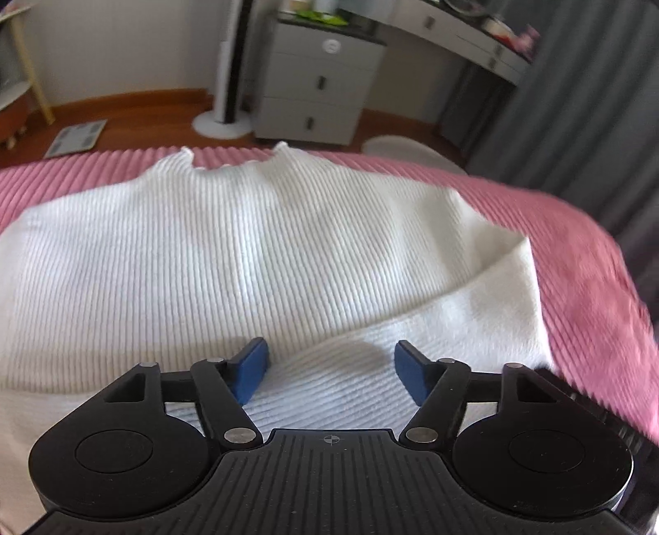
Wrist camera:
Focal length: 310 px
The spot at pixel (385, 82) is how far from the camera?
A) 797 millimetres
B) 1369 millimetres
B
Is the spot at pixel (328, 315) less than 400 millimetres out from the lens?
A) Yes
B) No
A
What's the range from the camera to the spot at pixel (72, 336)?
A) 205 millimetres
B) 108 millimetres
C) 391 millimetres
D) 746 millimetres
B
